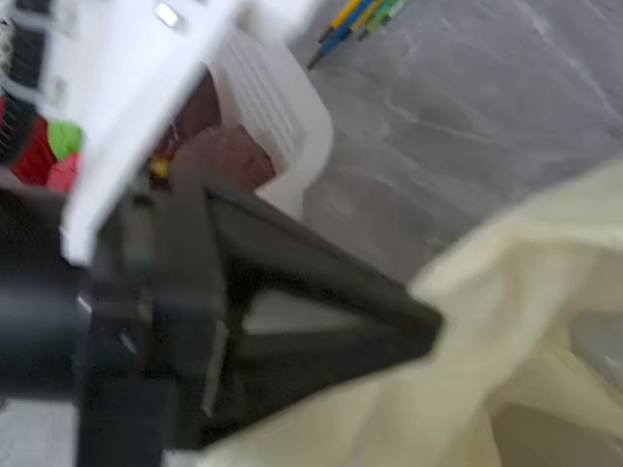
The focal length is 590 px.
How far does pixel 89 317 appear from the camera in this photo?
0.106m

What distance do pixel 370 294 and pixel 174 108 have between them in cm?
7.7

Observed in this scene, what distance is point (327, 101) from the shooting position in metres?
0.475

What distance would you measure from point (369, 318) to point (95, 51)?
100mm

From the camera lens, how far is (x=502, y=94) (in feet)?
1.445

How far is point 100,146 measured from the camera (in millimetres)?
133

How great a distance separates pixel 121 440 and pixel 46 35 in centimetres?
8.5

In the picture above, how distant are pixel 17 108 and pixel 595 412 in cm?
29.3

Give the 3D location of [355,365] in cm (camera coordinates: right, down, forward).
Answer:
(1.1, 3.6, 17.9)

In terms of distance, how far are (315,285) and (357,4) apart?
1.267ft

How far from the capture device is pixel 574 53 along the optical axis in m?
0.444

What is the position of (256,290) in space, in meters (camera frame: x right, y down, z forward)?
(-0.015, 0.014, 0.152)

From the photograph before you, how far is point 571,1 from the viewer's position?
468 millimetres

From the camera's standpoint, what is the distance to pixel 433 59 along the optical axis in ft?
1.544

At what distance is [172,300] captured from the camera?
4.45 inches

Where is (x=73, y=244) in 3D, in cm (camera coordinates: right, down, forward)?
(-5.3, 0.2, 12.4)

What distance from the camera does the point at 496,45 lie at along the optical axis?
1.521ft
